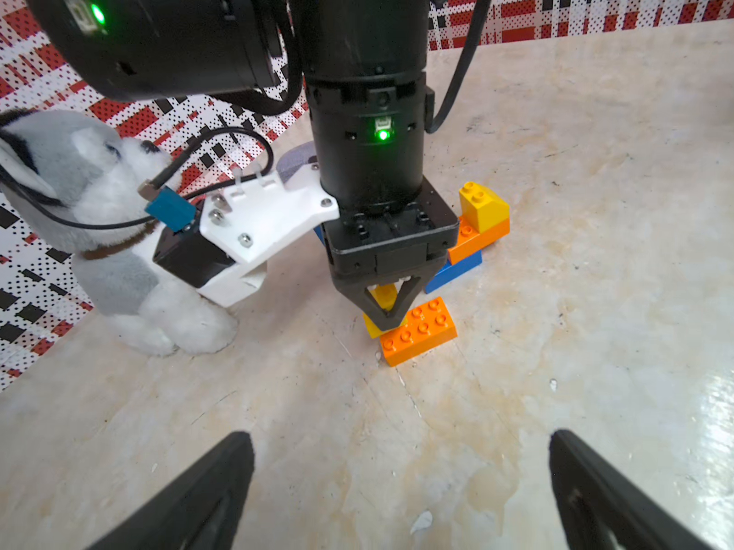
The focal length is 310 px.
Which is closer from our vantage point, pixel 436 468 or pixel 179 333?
pixel 436 468

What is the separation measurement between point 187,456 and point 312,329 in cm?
14.6

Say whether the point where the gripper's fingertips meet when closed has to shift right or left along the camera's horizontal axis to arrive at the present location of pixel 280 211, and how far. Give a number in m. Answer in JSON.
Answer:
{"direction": "left", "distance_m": 0.055}

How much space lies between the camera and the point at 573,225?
28.3 centimetres

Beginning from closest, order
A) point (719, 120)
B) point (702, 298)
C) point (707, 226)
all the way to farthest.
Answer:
point (702, 298) → point (707, 226) → point (719, 120)

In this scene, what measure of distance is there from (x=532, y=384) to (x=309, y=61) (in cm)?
23.4

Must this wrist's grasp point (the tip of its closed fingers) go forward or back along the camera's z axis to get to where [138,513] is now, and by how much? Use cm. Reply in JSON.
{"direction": "back", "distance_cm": 2.4}

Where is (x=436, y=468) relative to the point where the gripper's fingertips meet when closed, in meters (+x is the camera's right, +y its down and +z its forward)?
(0.040, 0.077, 0.117)

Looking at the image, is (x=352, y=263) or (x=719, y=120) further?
(x=719, y=120)

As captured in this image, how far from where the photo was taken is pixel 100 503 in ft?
0.977

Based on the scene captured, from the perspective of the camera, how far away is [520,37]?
615 millimetres

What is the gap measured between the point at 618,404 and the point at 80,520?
442 mm

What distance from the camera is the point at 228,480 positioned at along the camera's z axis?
91 mm

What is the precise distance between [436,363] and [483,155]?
0.893ft

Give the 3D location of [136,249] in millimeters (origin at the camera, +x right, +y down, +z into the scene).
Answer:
(-210, -23, 308)

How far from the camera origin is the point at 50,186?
252 mm

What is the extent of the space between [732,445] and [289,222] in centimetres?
28.1

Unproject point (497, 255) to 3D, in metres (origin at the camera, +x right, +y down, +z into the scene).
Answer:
(0.130, -0.018, 0.294)

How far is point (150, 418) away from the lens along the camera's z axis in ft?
1.101

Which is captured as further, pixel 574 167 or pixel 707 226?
pixel 574 167

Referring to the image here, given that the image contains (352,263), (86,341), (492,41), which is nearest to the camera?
(352,263)

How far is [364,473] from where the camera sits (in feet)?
0.754

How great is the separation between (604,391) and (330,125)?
23.5 centimetres

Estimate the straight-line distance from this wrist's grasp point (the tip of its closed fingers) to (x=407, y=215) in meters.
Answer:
0.103

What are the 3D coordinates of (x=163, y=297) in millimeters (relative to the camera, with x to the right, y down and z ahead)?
(-196, 20, 323)

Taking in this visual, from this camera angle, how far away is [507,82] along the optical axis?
47.9cm

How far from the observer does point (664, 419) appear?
17.9cm
